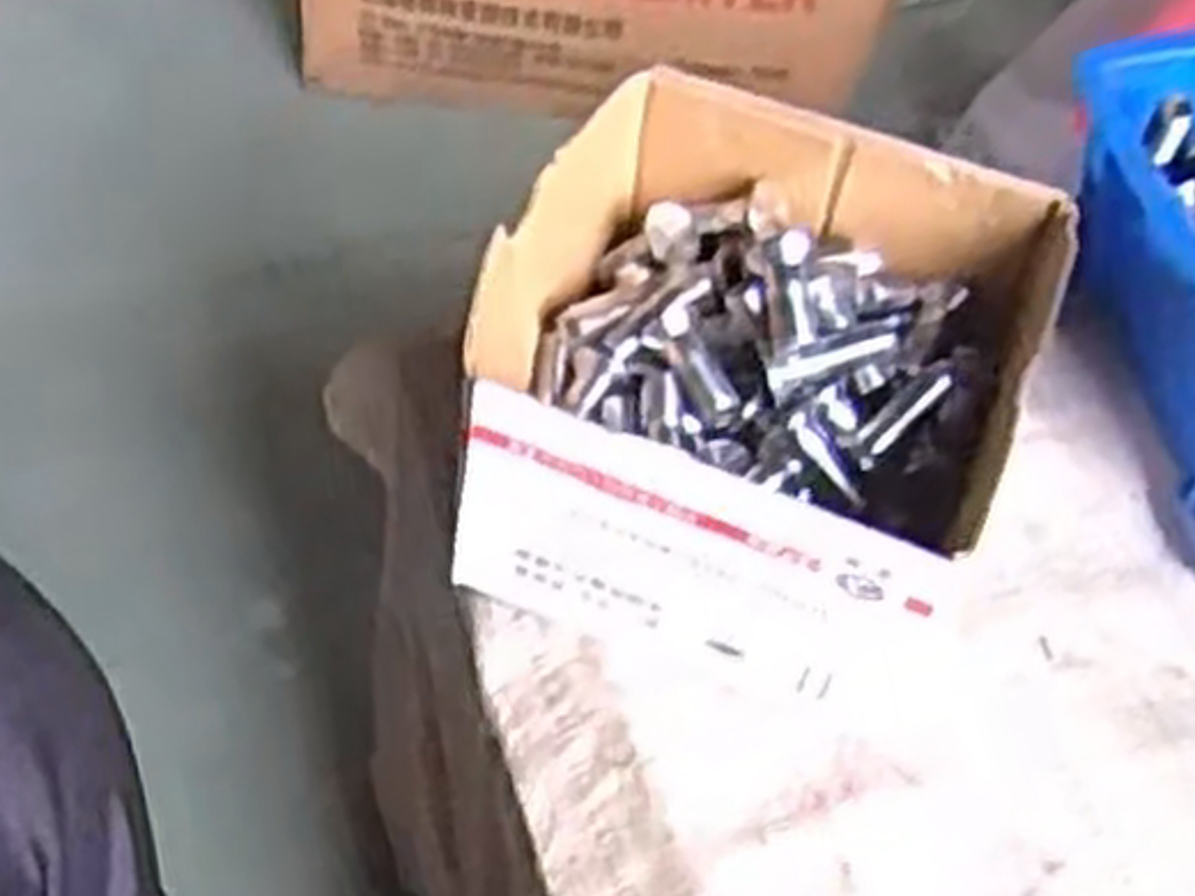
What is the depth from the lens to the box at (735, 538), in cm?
48.7
